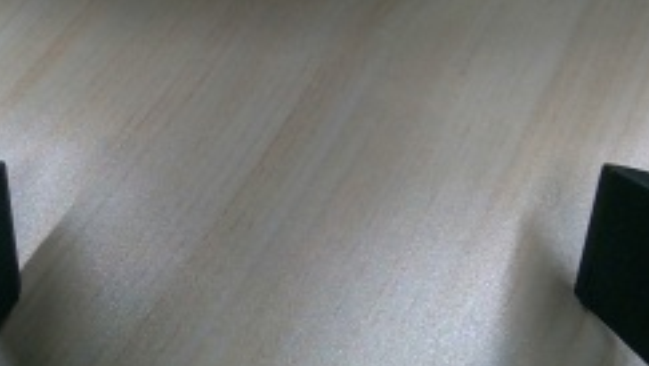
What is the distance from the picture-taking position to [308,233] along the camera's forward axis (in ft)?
0.334

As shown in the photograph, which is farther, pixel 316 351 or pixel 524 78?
pixel 524 78

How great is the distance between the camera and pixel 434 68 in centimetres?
11.6

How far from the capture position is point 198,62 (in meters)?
0.111

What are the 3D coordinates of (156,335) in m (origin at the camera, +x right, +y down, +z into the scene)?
(-0.027, 0.025, 0.093)

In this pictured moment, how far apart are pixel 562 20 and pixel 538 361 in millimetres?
68

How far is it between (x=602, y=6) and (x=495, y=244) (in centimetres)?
5.9

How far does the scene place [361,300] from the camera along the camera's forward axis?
99 millimetres

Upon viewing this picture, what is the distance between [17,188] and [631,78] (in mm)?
119

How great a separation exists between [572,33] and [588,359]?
0.063m

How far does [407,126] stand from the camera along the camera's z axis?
111mm

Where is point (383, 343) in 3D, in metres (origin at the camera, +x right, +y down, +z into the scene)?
(0.009, 0.026, 0.097)

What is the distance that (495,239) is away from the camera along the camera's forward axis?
10.6 centimetres

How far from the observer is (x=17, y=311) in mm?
91

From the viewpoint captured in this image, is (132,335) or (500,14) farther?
(500,14)

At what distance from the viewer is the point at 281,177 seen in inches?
4.12

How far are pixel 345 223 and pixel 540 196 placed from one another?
0.035m

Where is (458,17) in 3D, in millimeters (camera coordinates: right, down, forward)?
(27, -34, 121)

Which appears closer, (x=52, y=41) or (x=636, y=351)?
(x=636, y=351)

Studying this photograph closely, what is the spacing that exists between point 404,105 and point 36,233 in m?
0.071

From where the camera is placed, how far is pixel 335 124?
0.360 feet
